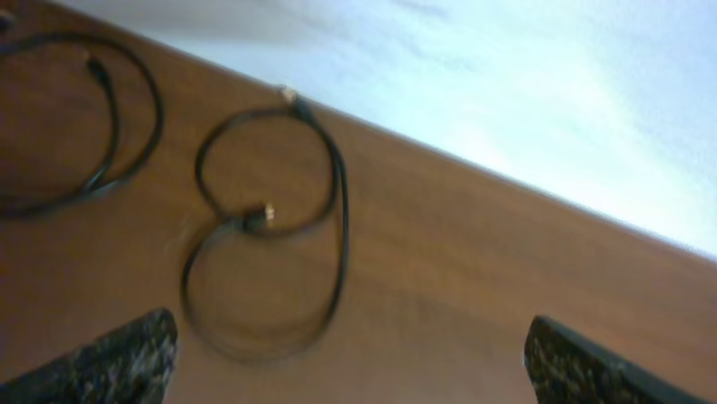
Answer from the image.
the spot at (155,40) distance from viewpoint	14.8 inches.
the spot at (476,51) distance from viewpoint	11.5 inches.
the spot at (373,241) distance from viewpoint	14.2 inches.
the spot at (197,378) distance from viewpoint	12.3 inches.
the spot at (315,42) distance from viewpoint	13.1 inches.
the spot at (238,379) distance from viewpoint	12.4 inches.
